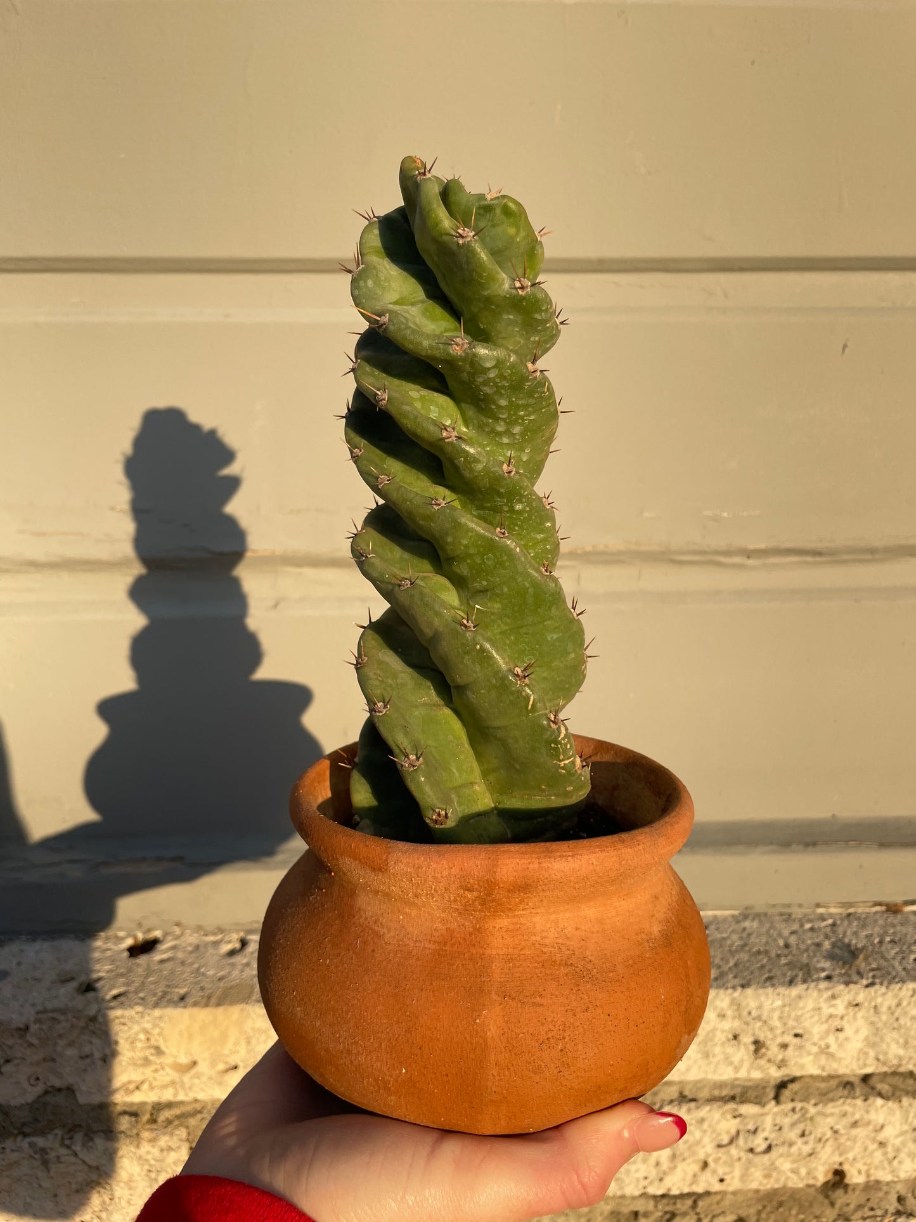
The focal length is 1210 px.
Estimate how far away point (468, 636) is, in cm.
35.2
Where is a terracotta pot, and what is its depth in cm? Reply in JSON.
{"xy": [490, 957], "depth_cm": 34.8}
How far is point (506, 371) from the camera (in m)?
0.343
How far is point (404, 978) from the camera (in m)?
0.351
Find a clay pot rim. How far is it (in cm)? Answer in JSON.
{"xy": [491, 859], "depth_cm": 34.2}
